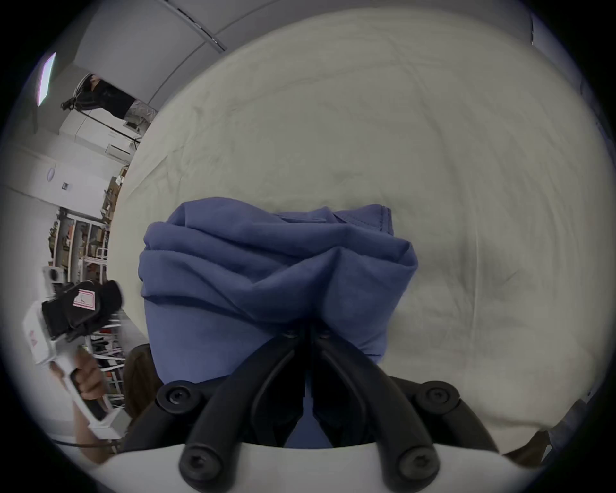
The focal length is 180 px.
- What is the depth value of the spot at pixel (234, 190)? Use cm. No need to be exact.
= 15
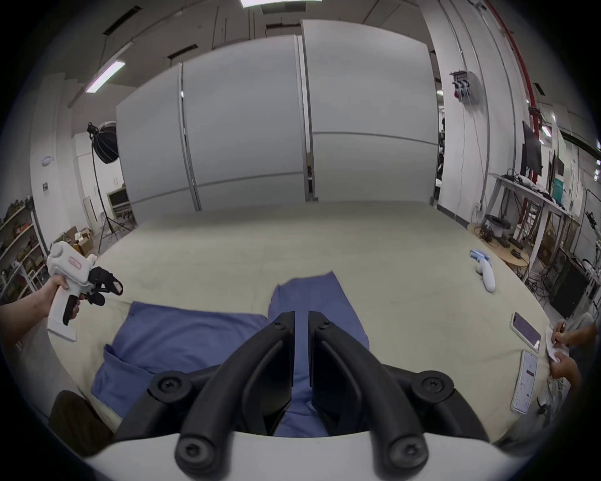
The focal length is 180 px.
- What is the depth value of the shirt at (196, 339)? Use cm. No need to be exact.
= 30
